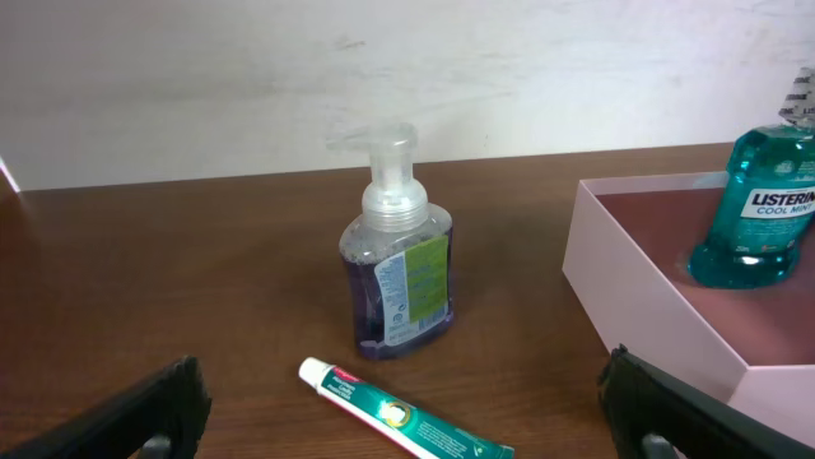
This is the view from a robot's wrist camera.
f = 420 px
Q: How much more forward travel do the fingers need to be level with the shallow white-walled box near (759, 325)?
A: 0.180 metres
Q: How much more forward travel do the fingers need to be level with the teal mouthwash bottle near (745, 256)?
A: 0.215 metres
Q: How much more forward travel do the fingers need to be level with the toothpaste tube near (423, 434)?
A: 0.093 metres
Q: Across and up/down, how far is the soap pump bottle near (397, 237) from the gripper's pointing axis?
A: 0.006 metres left / 0.044 metres down
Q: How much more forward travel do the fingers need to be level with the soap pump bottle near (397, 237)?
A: 0.157 metres
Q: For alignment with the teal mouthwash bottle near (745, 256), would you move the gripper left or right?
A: right
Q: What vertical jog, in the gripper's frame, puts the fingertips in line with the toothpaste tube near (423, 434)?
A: 0.140 metres down
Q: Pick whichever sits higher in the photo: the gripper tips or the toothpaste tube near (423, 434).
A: the gripper tips
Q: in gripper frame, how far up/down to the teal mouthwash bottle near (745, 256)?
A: 0.092 metres down
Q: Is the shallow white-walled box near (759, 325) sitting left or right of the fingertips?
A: right
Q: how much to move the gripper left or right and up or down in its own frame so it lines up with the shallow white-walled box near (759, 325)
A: 0.270 metres right / 0.132 metres down
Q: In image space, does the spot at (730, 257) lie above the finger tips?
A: yes
